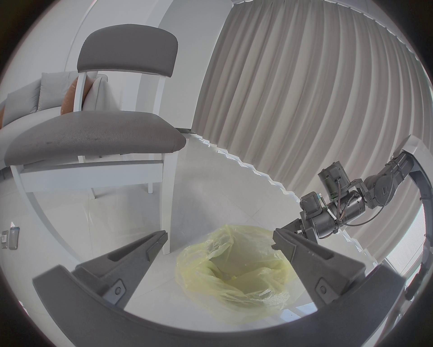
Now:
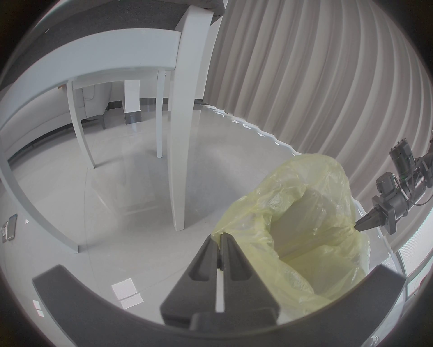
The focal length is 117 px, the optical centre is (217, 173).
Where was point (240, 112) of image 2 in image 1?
[223, 143]
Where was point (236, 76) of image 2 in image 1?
[221, 110]
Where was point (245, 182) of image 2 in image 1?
[220, 214]
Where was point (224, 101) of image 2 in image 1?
[209, 132]
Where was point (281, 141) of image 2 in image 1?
[258, 171]
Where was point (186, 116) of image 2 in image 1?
[169, 198]
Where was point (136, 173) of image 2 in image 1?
[131, 207]
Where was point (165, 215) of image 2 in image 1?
hidden
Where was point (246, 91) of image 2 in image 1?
[229, 125]
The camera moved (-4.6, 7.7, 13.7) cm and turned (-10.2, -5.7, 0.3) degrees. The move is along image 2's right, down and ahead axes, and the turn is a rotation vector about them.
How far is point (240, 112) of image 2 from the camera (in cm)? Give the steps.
Match in image 1: (223, 143)
Lens distortion: too large to triangulate
Depth by eye ≈ 141.3 cm
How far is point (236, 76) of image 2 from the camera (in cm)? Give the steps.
Match in image 1: (221, 110)
Lens distortion: too large to triangulate
Depth by eye ≈ 122.2 cm
